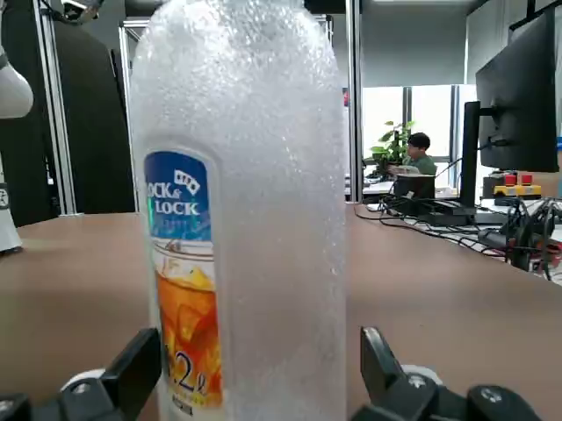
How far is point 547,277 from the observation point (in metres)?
0.483

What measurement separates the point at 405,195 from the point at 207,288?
1.071 meters

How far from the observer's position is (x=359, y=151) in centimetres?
137.3

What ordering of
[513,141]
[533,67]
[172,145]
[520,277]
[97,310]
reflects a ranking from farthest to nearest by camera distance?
[513,141] > [533,67] > [520,277] > [97,310] > [172,145]

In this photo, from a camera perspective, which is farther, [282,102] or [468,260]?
[468,260]

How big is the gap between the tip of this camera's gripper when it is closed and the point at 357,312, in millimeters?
260

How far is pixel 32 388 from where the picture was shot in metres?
0.273

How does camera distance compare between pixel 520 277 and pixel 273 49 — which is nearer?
pixel 273 49

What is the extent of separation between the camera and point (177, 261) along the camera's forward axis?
122 millimetres

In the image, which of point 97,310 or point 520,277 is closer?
point 97,310

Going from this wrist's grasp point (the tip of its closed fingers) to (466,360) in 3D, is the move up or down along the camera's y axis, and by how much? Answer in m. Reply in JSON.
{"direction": "down", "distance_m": 0.072}

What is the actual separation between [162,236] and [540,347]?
34.6 cm

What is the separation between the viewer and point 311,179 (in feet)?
0.419

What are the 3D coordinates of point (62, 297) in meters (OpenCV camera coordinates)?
(-0.302, 0.118, 0.464)

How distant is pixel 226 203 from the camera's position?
0.386 ft

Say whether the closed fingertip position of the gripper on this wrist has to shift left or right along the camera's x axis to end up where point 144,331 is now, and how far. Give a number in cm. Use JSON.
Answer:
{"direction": "left", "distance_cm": 4.7}

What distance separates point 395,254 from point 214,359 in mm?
545

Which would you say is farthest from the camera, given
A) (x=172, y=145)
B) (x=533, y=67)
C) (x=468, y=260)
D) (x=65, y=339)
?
(x=533, y=67)

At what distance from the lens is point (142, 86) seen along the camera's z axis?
12.1 centimetres

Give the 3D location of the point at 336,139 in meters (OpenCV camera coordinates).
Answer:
(0.022, -0.029, 0.134)

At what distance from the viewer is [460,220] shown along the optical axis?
2.864 ft

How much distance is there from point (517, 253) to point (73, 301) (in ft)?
2.197

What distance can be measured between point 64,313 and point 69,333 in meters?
0.065

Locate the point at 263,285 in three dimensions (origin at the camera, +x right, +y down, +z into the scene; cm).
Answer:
(-0.7, 2.7, 12.5)

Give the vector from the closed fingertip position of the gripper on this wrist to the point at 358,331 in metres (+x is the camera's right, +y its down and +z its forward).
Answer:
(0.086, 0.068, 0.190)

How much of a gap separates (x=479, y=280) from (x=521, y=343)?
17.6cm

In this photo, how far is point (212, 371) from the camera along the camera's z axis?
126 millimetres
